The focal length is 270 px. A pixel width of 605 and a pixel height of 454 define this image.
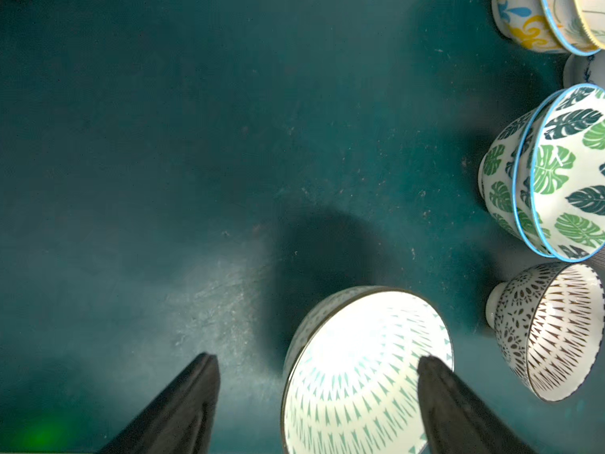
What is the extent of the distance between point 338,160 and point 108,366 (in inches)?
7.28

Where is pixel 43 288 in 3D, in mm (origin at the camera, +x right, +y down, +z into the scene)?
(-135, 30, 150)

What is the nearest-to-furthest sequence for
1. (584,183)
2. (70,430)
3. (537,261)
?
(70,430), (584,183), (537,261)

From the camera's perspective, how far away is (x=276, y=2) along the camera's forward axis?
0.167 metres

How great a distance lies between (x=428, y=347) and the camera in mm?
176

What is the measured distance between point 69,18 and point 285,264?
0.169 meters

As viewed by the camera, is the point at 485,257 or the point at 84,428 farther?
the point at 485,257

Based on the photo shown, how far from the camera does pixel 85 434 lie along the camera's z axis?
0.165 meters

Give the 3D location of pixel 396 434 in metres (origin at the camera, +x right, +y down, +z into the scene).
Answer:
(0.062, 0.129, 0.177)

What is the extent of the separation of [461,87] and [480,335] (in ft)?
0.734

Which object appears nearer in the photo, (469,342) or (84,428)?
(84,428)

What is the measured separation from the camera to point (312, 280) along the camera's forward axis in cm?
19.7

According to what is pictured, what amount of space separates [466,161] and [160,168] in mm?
241

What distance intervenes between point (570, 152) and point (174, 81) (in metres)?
0.317

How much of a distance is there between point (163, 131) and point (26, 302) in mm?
108

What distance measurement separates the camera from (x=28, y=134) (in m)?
0.140

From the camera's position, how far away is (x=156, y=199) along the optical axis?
6.32 inches

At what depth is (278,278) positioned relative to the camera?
189 millimetres

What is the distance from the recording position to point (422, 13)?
199 millimetres

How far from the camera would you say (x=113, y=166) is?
0.500 feet

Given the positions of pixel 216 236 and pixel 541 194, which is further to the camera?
pixel 541 194

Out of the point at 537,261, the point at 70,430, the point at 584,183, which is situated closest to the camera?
the point at 70,430

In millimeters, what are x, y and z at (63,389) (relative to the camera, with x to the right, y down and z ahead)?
(-131, 84, 159)
